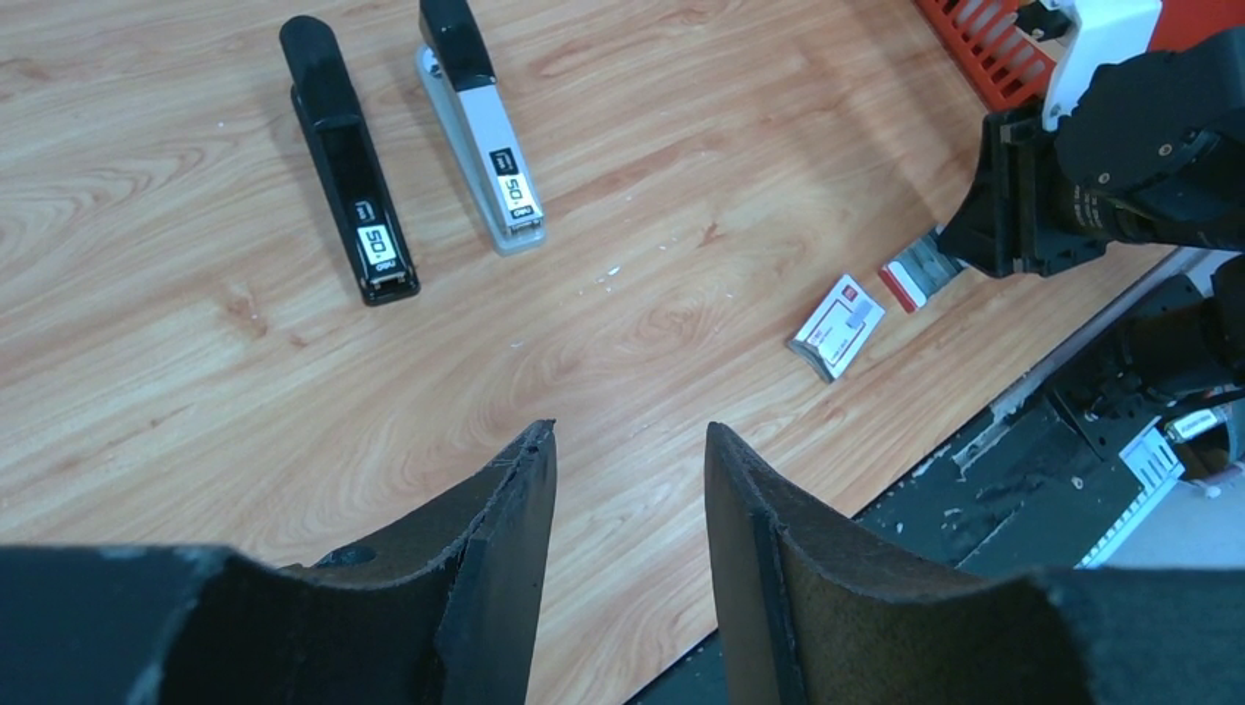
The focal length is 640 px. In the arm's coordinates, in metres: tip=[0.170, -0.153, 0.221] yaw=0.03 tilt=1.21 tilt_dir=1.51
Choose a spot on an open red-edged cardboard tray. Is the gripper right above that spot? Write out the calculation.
Open red-edged cardboard tray: at (918, 273)
Spot straight below the gripper: (535, 505)
Gap right in the picture ≈ 0.268 m
Gap up in the picture ≈ 0.173 m
Picture right, in the arm's axes = (cos(yaw), sin(yaw)) = (cos(0.03), sin(0.03)) = (1.000, 0.030)
Picture up, in the arm's axes = (-sin(yaw), cos(yaw)) = (-0.030, 1.000)
Move = gap right × picture right + gap up × picture up = 0.268 × (1.000, 0.030) + 0.173 × (-0.030, 1.000) = (0.263, 0.181) m
Goal = tip + move = (0.170, -0.153) + (0.263, 0.181) = (0.433, 0.028) m
Length of the move = √(0.263² + 0.181²) = 0.319 m
Lined up (within 0.02 m)? 0.319 ≥ 0.02, so no
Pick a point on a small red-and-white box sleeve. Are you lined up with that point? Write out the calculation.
Small red-and-white box sleeve: at (836, 326)
Spot straight below the gripper: (535, 505)
Gap right in the picture ≈ 0.191 m
Gap up in the picture ≈ 0.121 m
Picture right, in the arm's axes = (cos(yaw), sin(yaw)) = (cos(0.03), sin(0.03)) = (1.000, 0.030)
Picture up, in the arm's axes = (-sin(yaw), cos(yaw)) = (-0.030, 1.000)
Move = gap right × picture right + gap up × picture up = 0.191 × (1.000, 0.030) + 0.121 × (-0.030, 1.000) = (0.187, 0.127) m
Goal = tip + move = (0.170, -0.153) + (0.187, 0.127) = (0.357, -0.026) m
Length of the move = √(0.187² + 0.127²) = 0.226 m
Lined up (within 0.02 m)? 0.226 ≥ 0.02, so no
